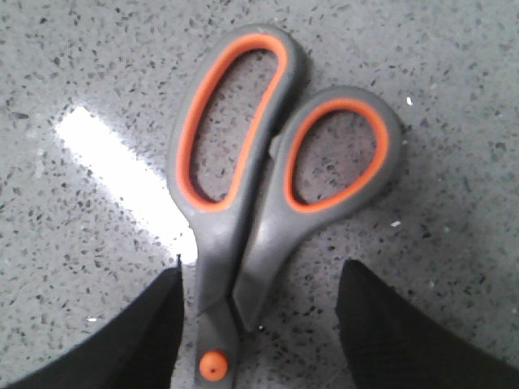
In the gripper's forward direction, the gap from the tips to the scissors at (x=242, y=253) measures 1.0 in.
